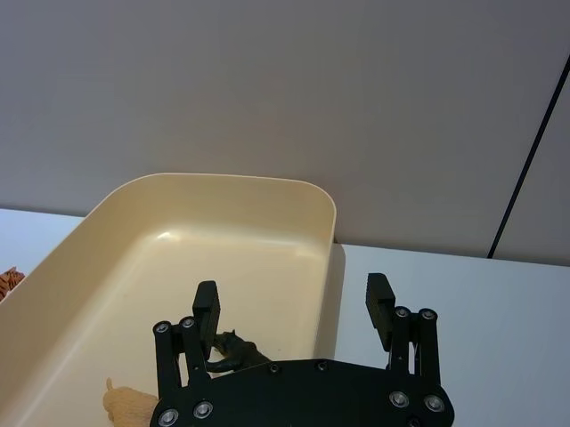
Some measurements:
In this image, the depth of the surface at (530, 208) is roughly 32 cm.
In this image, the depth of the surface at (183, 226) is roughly 42 cm.
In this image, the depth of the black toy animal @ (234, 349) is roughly 31 cm.
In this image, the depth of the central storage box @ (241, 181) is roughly 36 cm.
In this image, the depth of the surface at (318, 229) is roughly 36 cm.
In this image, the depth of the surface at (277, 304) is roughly 34 cm.
